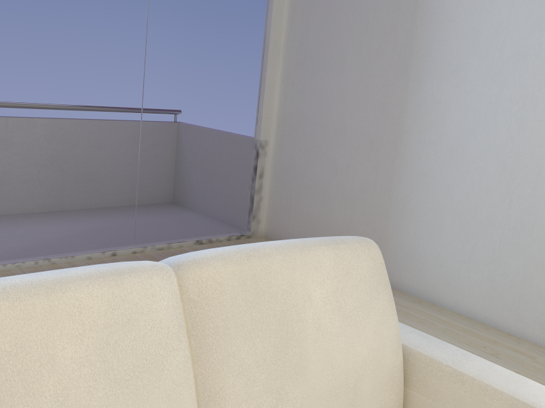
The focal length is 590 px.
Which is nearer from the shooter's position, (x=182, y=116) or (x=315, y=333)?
(x=315, y=333)

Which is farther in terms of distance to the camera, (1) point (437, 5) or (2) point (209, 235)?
(2) point (209, 235)

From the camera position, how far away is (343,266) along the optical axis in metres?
1.46

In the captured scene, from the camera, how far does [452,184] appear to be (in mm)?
3487

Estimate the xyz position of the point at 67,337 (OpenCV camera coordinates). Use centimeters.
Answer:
(-34, 22, 98)

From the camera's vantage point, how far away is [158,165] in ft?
13.0

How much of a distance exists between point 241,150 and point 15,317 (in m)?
3.56

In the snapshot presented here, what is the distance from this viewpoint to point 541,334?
3.17 m

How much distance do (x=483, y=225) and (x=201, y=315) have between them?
2543mm

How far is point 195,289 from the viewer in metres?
1.20

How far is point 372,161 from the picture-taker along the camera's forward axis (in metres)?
3.90

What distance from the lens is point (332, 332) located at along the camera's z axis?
138cm

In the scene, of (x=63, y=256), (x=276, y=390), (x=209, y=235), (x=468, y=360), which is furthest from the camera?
(x=209, y=235)

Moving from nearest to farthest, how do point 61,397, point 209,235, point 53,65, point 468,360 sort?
point 61,397, point 468,360, point 53,65, point 209,235

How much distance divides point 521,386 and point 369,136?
8.58ft

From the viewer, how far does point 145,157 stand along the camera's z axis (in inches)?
153

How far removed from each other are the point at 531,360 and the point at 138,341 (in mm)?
2489

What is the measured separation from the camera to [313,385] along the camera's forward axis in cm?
132

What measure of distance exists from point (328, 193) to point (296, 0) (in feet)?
4.70

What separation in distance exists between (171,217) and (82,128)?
92cm

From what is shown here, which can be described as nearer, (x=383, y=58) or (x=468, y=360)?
(x=468, y=360)

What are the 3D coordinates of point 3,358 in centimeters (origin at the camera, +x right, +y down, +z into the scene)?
(-41, 24, 91)

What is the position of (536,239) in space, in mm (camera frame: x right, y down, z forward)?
(1375, 182, 3151)
